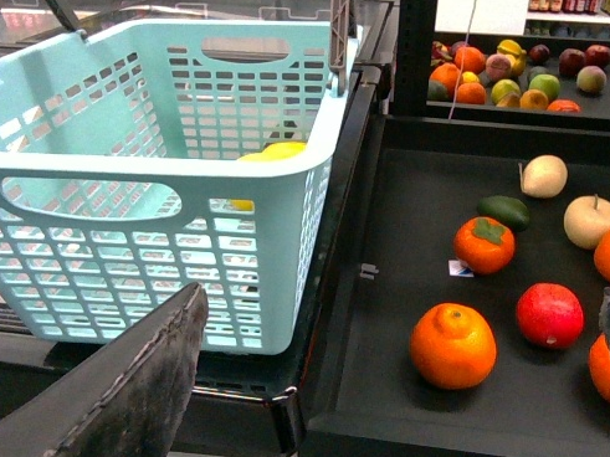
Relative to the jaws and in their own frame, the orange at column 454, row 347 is 3.5 in right, 12.7 in down and 11.5 in forward.
